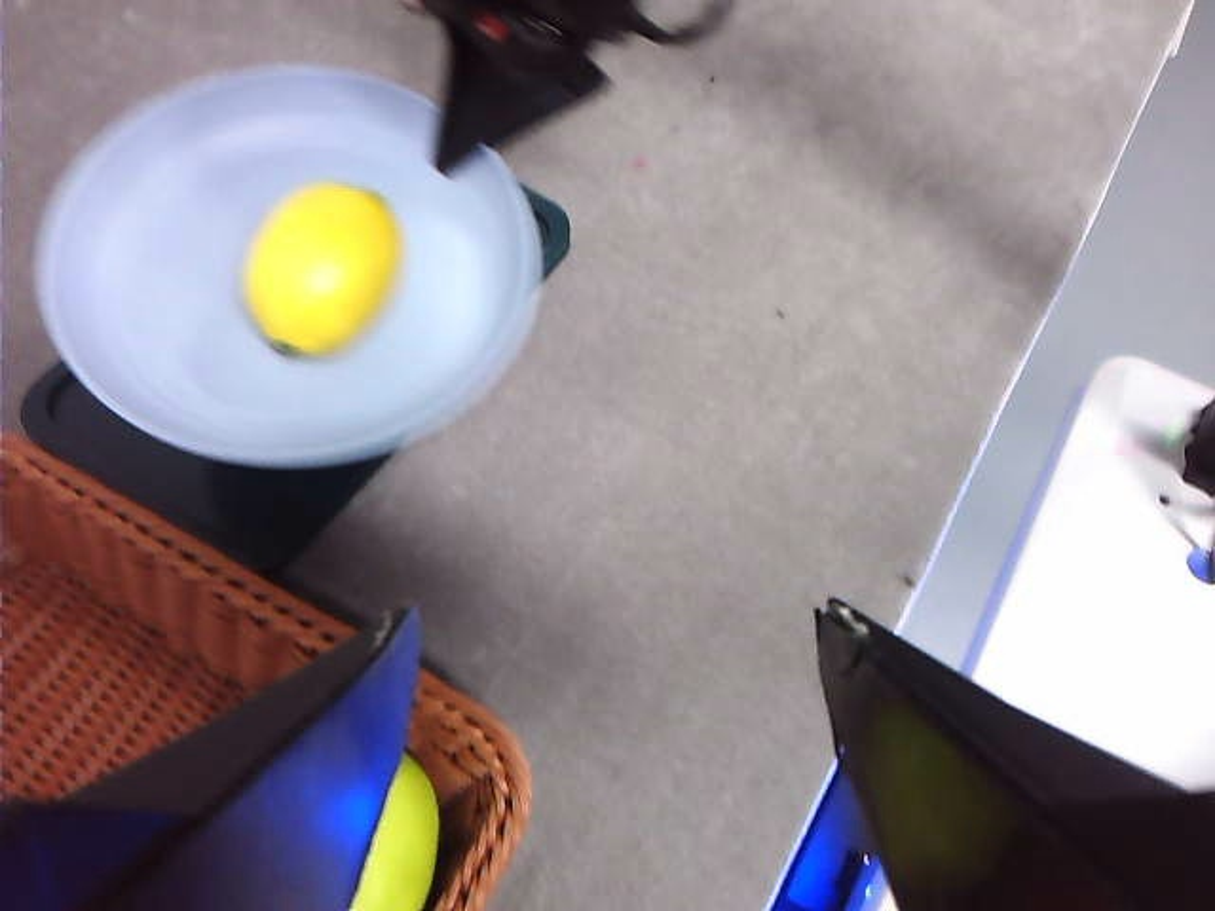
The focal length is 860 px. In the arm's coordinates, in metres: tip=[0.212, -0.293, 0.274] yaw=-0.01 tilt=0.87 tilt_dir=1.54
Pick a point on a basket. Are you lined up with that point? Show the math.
Basket: pixel (141, 634)
Spot straight below the gripper: (606, 826)
Offset right in the picture: about -0.206 m
Offset up in the picture: about 0.077 m
Picture right, in the arm's axes = (cos(yaw), sin(yaw)) = (cos(-0.01), sin(-0.01)) = (1.000, -0.010)
Picture up, in the arm's axes = (-sin(yaw), cos(yaw)) = (0.010, 1.000)
Move = offset right * picture right + offset up * picture up = -0.206 * (1.000, -0.010) + 0.077 * (0.010, 1.000) = (-0.205, 0.079) m
New position = tip + move = (0.212, -0.293) + (-0.205, 0.079) = (0.007, -0.214) m
Distance to move = sqrt((-0.205)^2 + 0.079^2) = 0.220 m
Lined up (within 0.02 m)? 0.220 >= 0.02, so no
